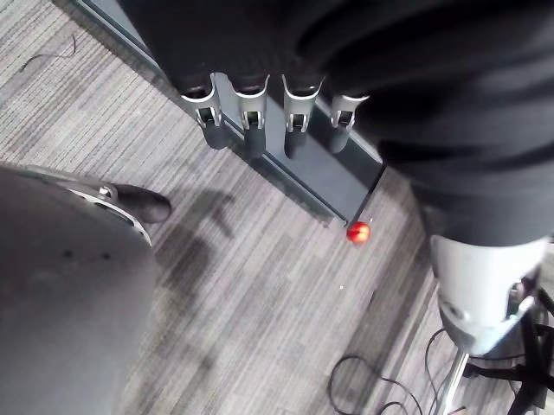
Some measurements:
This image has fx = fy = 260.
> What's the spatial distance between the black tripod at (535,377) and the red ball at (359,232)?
That's roughly 705 millimeters.
